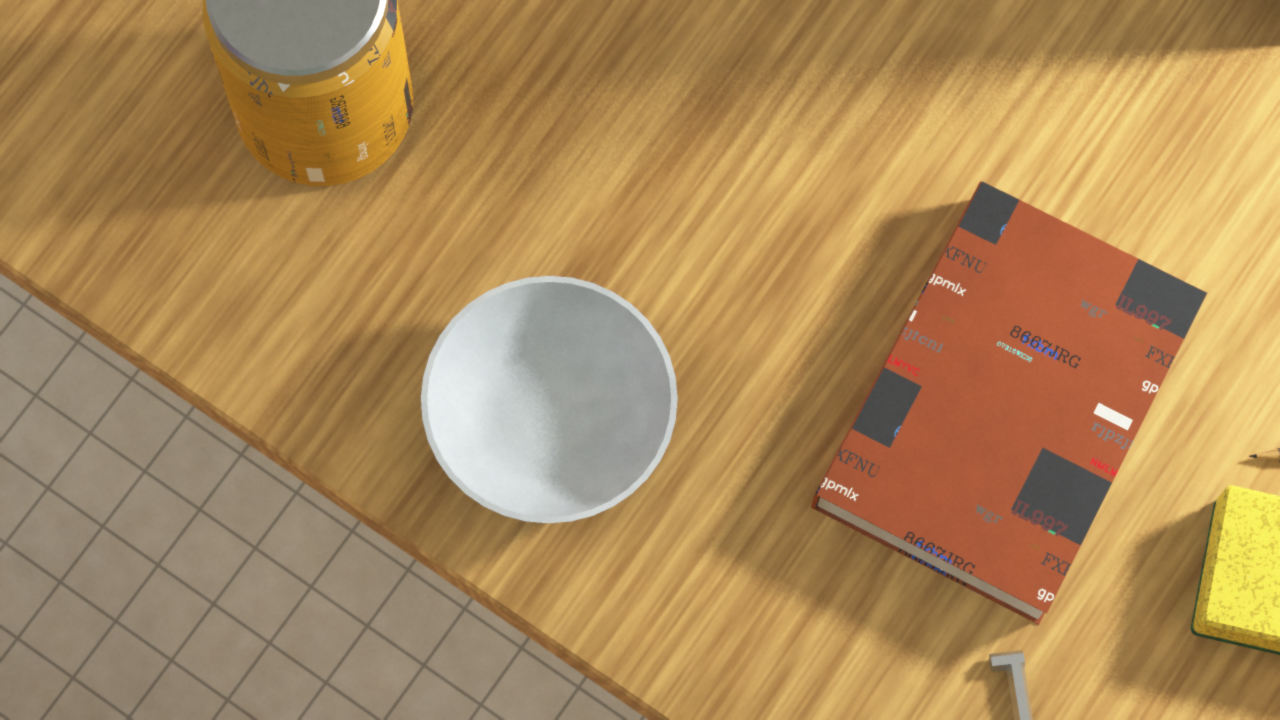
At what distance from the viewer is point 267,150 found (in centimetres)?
146.6

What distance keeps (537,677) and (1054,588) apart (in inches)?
28.02

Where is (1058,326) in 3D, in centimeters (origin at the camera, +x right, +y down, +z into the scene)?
(20.1, -1.6, 145.7)

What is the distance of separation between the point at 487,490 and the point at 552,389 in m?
0.064

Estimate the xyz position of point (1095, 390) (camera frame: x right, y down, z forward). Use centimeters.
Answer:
(21.7, 1.5, 144.8)

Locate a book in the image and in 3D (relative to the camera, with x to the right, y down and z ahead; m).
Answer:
(1009, 402), at (0.176, 0.020, 1.446)

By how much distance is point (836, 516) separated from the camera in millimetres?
1457

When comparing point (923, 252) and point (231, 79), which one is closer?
point (231, 79)

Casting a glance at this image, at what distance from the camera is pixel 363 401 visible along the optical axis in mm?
1472

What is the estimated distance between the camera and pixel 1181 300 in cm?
146.1

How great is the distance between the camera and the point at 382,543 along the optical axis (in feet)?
6.882

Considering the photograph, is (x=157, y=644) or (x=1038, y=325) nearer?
(x=1038, y=325)

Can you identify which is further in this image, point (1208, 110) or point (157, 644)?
point (157, 644)

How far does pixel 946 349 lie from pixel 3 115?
1.579 ft

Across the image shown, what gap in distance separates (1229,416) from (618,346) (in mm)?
299

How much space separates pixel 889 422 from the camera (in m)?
1.443

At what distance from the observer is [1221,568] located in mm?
1423

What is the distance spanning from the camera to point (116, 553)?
2094mm
